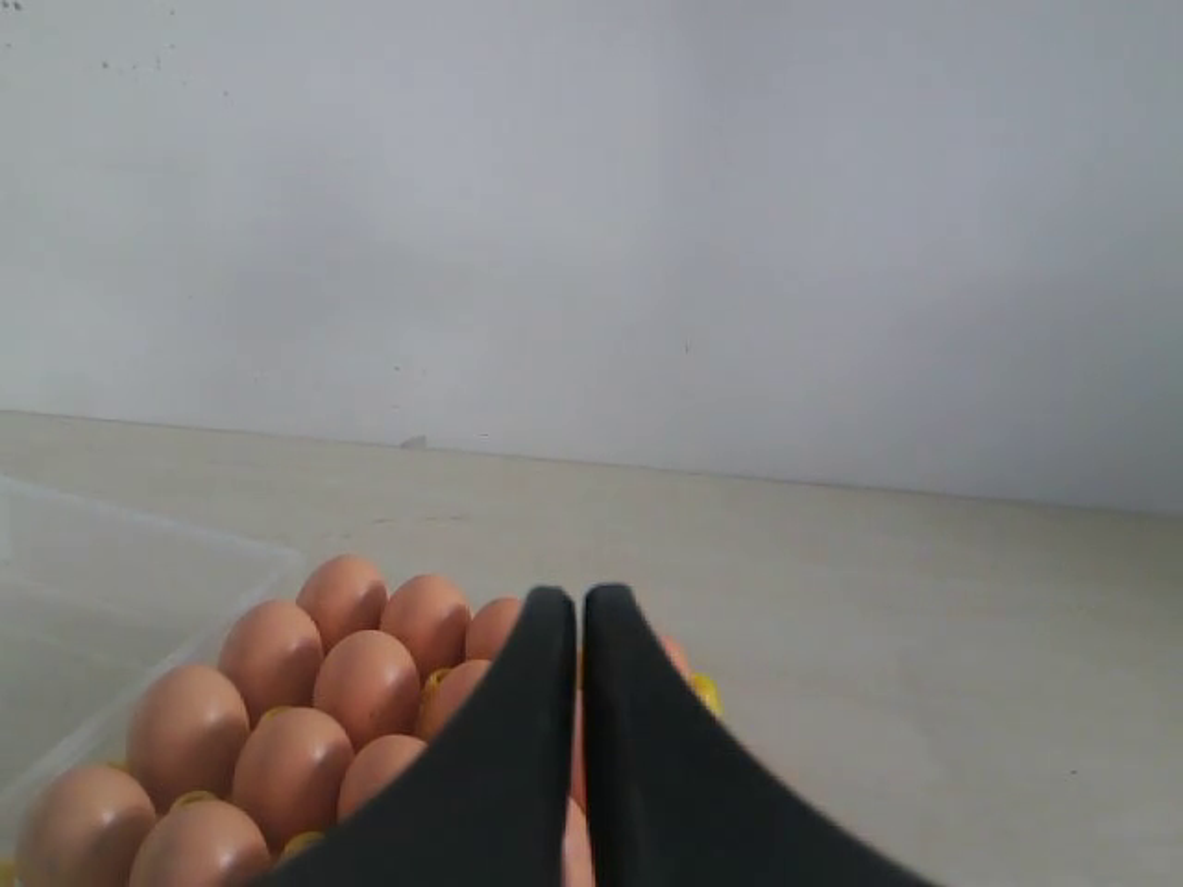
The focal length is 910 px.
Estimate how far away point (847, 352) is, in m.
0.67
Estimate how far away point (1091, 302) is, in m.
0.63
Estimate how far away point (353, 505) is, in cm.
65.5
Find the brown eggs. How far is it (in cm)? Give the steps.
Position in the image: (361, 688)
Opposite edges: (331, 649), (411, 729)
Apparent size = sqrt((411 - 331)^2 + (729 - 649)^2) = 113 px
Real size: about 4.6 cm
Depth = focal length * real size / apparent size = 910 * 4.6 / 113 = 37.0 cm
